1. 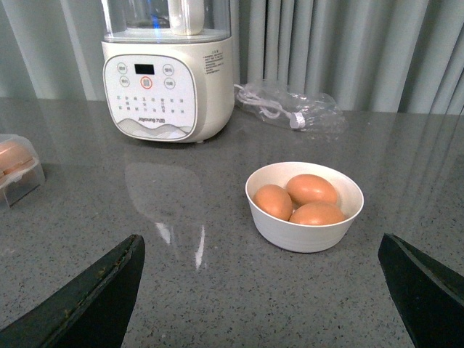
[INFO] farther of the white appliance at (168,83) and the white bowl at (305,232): The white appliance.
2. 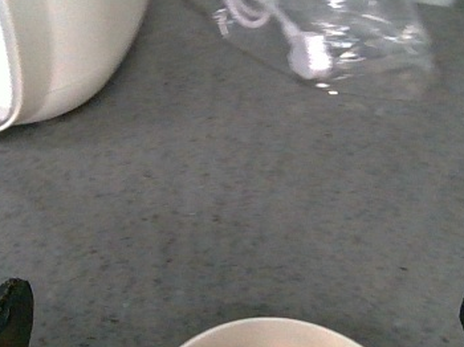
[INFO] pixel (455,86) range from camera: 42.7 cm.
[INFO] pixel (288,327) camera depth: 21.4 cm.
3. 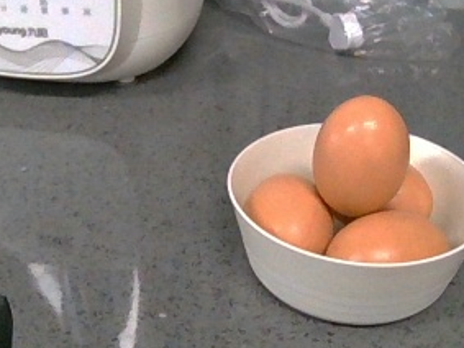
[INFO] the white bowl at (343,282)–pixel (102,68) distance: 26.5 cm.
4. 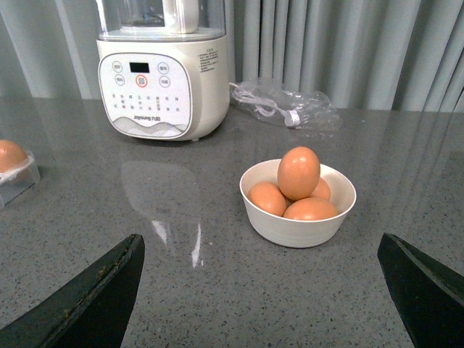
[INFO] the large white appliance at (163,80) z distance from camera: 42.0 cm.
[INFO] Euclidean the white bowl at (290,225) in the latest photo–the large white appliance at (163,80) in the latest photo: 28.9 cm.
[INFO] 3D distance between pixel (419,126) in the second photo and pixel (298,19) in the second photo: 11.8 cm.
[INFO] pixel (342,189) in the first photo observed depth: 31.6 cm.
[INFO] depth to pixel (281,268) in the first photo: 26.5 cm.
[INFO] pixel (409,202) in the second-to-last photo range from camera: 31.7 cm.
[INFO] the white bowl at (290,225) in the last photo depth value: 25.9 cm.
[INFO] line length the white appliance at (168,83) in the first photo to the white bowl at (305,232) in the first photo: 29.4 cm.
